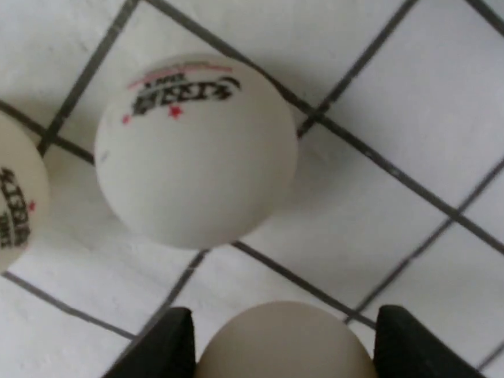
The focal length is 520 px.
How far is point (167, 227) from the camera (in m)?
0.096
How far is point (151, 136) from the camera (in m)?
0.089
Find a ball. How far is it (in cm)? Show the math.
Pixel: (197, 142)
Endpoints: (122, 221), (270, 83)
Size in pixels = √((270 - 122)² + (221 - 83)²) = 202 px
Physical size ≈ 3.8 cm
Distance = focal length × physical size / size in pixels = 520 × 3.8 / 202 = 9.8 cm
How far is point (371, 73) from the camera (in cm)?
12.1
